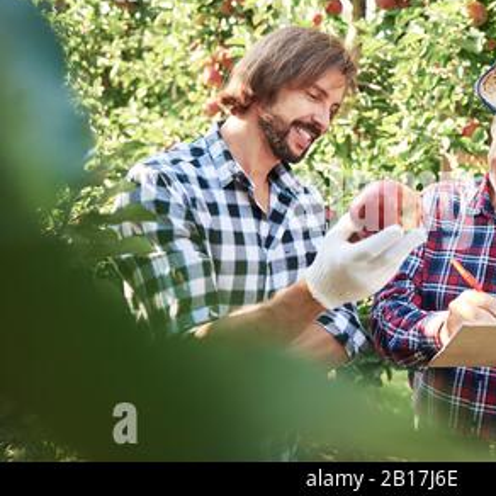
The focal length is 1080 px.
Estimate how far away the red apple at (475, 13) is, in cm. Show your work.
Edges: (477, 1), (477, 26)
Physical span ≈ 8.2 cm
Span in the image = 26 - 1 = 25 px
Distance = focal length · physical span / span in the image = 1080 · 8.2 / 25 = 354.2 cm
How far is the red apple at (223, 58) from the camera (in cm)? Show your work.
Edges: (222, 46), (222, 70)
Physical span ≈ 9.8 cm
Span in the image = 70 - 46 = 24 px
Distance = focal length · physical span / span in the image = 1080 · 9.8 / 24 = 441.0 cm
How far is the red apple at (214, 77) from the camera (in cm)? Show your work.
Edges: (213, 64), (213, 87)
Physical span ≈ 9.4 cm
Span in the image = 87 - 64 = 23 px
Distance = focal length · physical span / span in the image = 1080 · 9.4 / 23 = 441.4 cm
